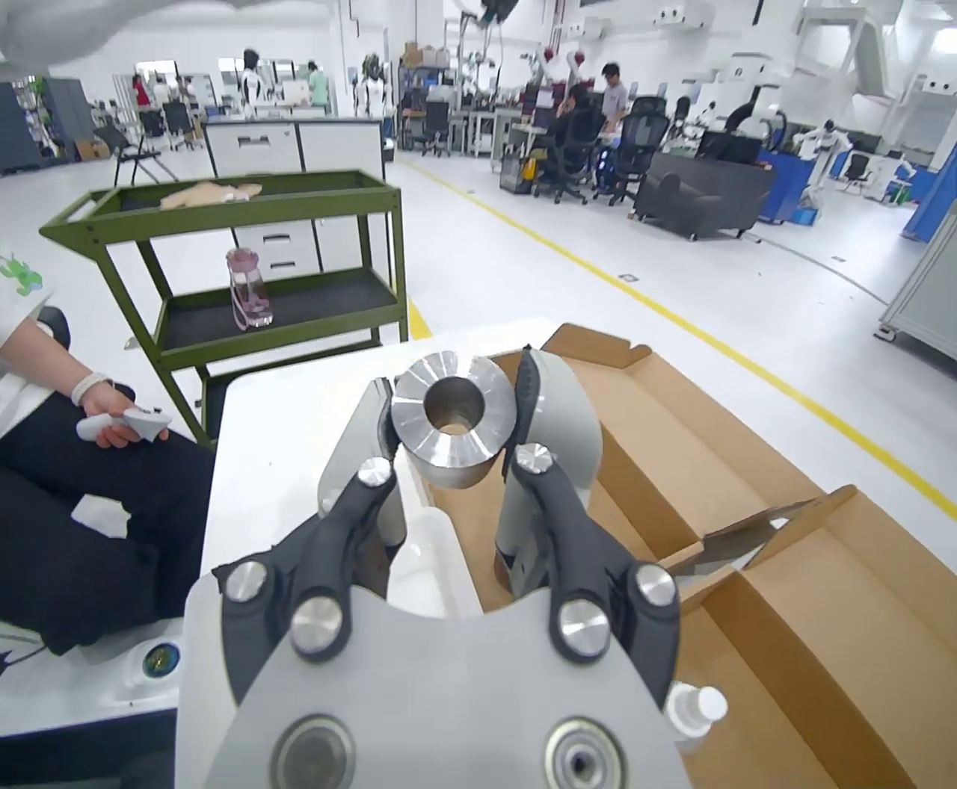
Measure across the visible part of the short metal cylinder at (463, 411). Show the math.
Real size ≈ 3.8 cm
Endpoints: (404, 445), (511, 385)
Apparent size = √((511 − 404)² + (445 − 385)²) = 123 px
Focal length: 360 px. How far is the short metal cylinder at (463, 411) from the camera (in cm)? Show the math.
Depth = focal length × real size / apparent size = 360 × 3.8 / 123 = 11.1 cm
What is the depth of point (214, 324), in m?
0.973
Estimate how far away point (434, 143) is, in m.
5.124
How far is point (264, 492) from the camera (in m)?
0.417
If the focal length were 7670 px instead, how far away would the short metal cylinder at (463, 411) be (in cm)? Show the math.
Depth = focal length × real size / apparent size = 7670 × 3.8 / 123 = 237.0 cm
